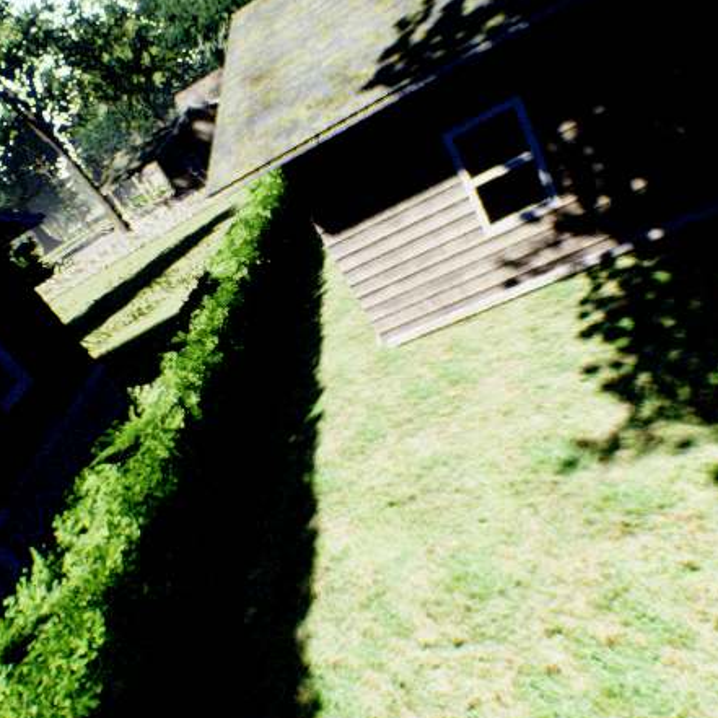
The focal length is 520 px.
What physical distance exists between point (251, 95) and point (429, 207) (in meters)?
2.98

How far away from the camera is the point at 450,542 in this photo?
205 inches

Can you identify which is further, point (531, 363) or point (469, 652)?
point (531, 363)

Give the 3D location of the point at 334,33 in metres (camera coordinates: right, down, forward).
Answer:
(-0.34, -4.54, 6.77)

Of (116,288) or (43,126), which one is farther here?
(43,126)

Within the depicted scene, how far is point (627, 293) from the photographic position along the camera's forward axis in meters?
6.75

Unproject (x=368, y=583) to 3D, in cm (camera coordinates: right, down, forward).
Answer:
(7, 211, 527)

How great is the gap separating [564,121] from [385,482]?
497 cm

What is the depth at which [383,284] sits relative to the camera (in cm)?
779

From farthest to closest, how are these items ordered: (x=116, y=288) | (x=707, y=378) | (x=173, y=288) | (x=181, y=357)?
(x=116, y=288), (x=173, y=288), (x=181, y=357), (x=707, y=378)

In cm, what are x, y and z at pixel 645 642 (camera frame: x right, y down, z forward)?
(190, 187, 390)

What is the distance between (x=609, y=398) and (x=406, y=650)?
3119mm

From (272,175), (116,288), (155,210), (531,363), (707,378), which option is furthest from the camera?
(155,210)

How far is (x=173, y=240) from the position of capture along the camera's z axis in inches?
1215

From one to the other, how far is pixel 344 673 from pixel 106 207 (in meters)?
37.4

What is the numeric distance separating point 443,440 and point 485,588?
1858 mm

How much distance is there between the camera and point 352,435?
7165 mm

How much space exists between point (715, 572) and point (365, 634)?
2.74 metres

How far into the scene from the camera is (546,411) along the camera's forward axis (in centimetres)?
589

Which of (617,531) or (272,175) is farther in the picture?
(272,175)

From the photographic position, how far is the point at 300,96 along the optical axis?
6.10 metres

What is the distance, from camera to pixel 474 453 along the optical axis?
591 centimetres

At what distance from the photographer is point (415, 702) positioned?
4.28m
